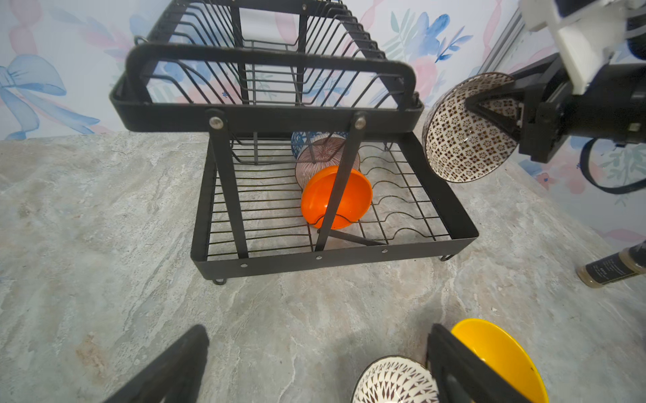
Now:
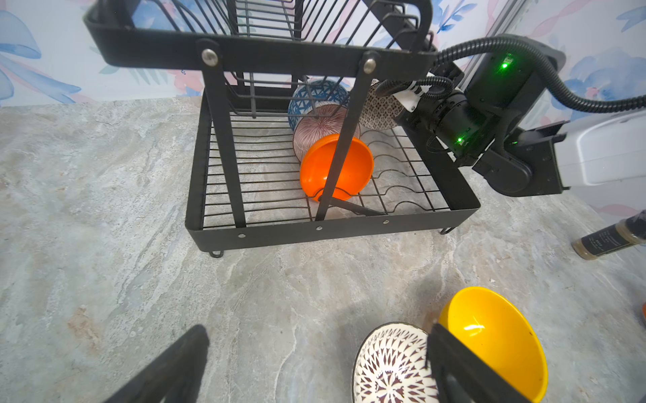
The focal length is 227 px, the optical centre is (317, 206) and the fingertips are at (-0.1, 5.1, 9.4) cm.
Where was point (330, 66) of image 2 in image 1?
[324, 124]
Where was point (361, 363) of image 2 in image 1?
[359, 396]
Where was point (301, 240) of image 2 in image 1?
[301, 268]
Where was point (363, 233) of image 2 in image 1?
[362, 261]
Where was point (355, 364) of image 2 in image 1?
[353, 397]
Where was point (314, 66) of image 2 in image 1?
[309, 124]
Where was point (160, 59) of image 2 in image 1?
[173, 124]
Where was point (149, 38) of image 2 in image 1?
[164, 109]
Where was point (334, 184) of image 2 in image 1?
[334, 213]
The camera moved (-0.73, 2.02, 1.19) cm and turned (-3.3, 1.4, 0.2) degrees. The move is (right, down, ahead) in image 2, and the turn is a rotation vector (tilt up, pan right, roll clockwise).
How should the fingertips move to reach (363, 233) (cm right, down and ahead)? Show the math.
Same point in image 1: (362, 261)
Lens distortion: small, but non-square pixels can throw off triangulation
Depth ≈ 33.8 cm
Right of the camera ≈ 6.8 cm
Down from the camera ≈ 3.8 cm
From the fingertips = (right, down, depth) - fingertips = (6.8, 3.8, 33.8) - (-0.1, 5.1, 9.4) = (6.9, -1.3, 24.4) cm
Between the fingers? no
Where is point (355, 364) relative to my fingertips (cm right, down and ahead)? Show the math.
Same point in image 1: (353, 397)
Lens distortion: small, but non-square pixels can throw off triangulation
Depth ≈ 21.8 cm
Right of the camera ≈ 3.7 cm
Down from the camera ≈ 14.2 cm
From the fingertips = (right, down, depth) - fingertips = (3.7, 14.2, 21.8) - (-0.1, 5.1, 9.4) = (3.8, 9.1, 12.4) cm
Between the fingers? no
